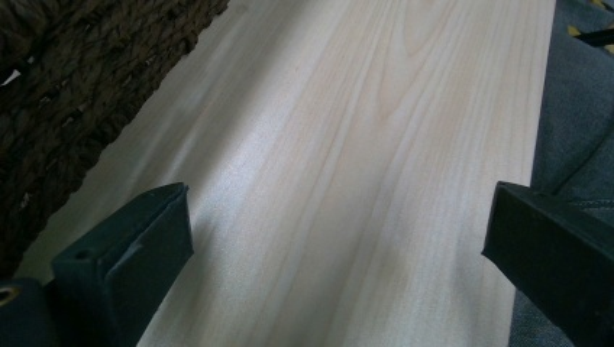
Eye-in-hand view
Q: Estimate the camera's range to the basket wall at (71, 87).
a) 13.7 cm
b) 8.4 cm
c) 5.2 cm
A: b
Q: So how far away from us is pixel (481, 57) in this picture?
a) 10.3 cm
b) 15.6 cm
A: b
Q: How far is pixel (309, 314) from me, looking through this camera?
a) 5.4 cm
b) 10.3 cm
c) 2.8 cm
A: b
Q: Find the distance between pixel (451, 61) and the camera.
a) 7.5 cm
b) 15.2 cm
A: b
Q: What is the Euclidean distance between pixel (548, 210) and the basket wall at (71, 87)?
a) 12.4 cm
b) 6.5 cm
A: a
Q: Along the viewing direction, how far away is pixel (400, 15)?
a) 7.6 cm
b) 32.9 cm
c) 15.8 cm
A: c
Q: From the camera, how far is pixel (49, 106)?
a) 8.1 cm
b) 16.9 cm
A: a
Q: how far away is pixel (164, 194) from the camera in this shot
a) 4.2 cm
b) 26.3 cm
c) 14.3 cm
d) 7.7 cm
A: d
